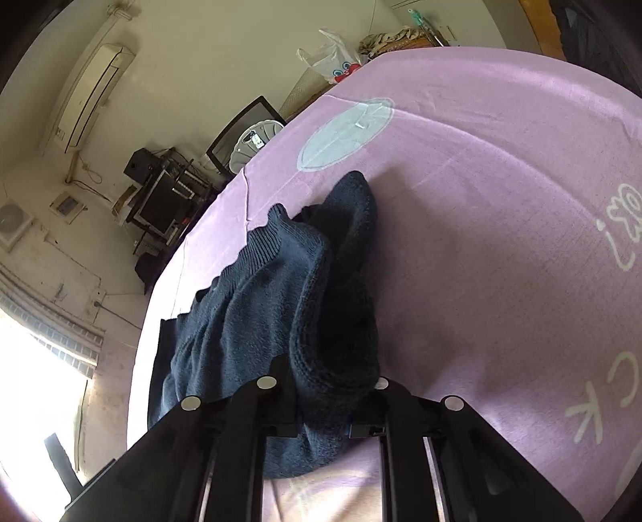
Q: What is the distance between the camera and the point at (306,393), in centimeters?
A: Close to 7.2 cm.
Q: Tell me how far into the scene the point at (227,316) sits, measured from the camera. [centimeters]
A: Depth: 18.1 cm.
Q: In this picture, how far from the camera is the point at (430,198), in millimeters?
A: Around 146 mm.
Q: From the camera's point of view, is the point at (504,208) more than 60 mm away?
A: yes
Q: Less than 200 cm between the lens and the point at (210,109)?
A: yes
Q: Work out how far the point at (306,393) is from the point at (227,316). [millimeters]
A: Estimated: 128 mm.
